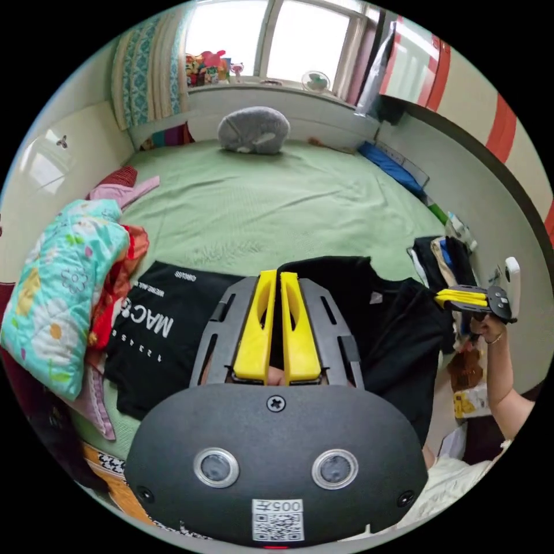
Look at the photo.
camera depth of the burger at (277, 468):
Not in the image.
green bed position in the image:
(277, 202)
